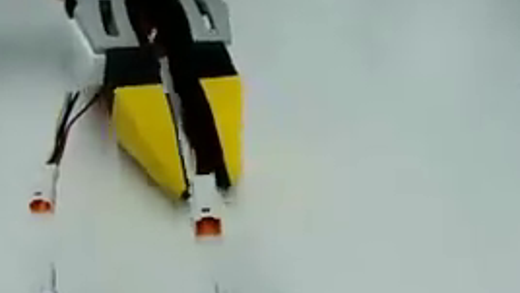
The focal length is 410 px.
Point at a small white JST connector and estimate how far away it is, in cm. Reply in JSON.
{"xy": [202, 193], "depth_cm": 16.8}
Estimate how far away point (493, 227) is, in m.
0.160
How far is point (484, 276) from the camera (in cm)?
13.9
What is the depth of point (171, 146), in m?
0.164
